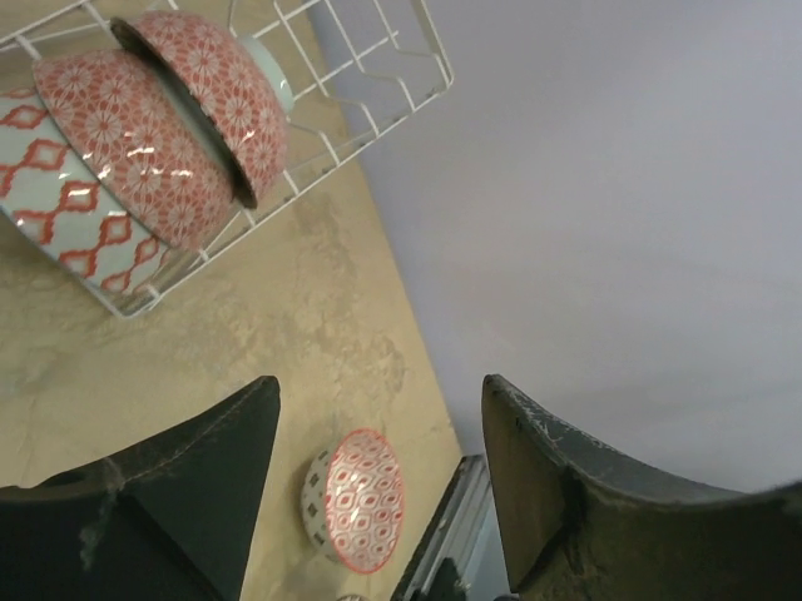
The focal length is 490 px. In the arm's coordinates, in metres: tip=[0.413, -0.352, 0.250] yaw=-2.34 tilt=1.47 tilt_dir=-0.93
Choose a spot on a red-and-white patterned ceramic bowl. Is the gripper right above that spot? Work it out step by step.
Red-and-white patterned ceramic bowl: at (352, 495)
Spot straight below the gripper: (3, 472)
Offset right in the image ~ 0.282 m
Offset up in the image ~ 0.029 m (measured in the arm's xy plane; from this camera angle, the point appears below the landing spot)
Image right, in the arm's axes = (cos(yaw), sin(yaw)) = (cos(-2.34), sin(-2.34)) = (-0.696, -0.718)
Image up, in the arm's axes = (-sin(yaw), cos(yaw)) = (0.718, -0.696)
Move = offset right * image right + offset up * image up = 0.282 * (-0.696, -0.718) + 0.029 * (0.718, -0.696) = (-0.175, -0.223) m
New position = tip + move = (0.413, -0.352) + (-0.175, -0.223) = (0.238, -0.575) m
Length of the move = sqrt((-0.175)**2 + (-0.223)**2) = 0.283 m
Lined up (within 0.02 m)? 0.283 >= 0.02, so no
